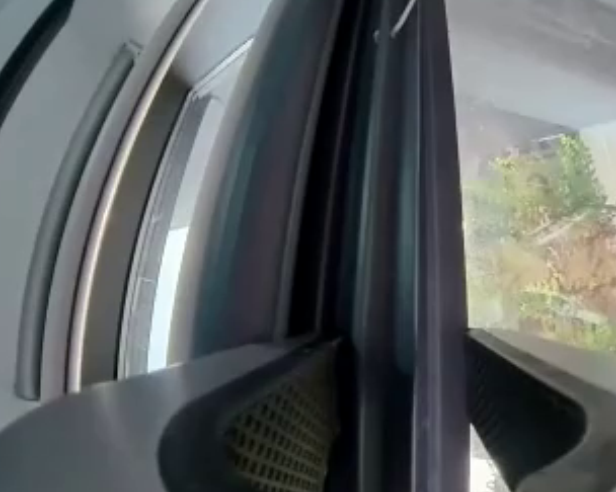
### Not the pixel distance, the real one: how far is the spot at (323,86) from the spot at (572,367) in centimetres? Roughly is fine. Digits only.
13

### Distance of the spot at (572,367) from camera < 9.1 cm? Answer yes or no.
Yes

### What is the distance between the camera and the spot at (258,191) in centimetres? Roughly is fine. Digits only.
11

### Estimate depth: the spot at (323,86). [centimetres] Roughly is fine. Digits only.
12

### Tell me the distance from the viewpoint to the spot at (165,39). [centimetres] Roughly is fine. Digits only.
18

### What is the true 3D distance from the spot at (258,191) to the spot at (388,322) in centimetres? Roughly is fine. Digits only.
6

